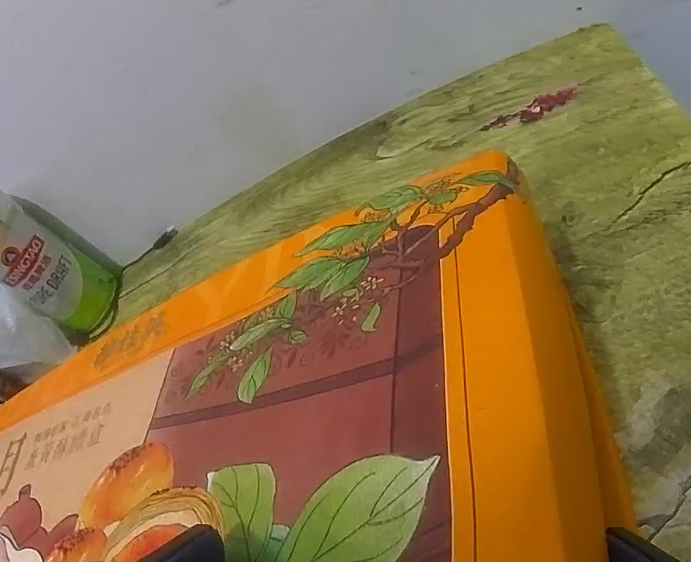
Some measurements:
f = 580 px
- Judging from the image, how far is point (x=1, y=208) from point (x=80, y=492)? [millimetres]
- about 326 mm
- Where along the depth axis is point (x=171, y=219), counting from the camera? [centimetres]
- about 51.2 cm
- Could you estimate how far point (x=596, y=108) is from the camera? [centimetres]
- about 33.8 cm
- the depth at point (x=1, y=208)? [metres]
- about 0.429 m
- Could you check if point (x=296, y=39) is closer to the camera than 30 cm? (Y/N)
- N
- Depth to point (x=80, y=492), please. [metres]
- about 0.200 m
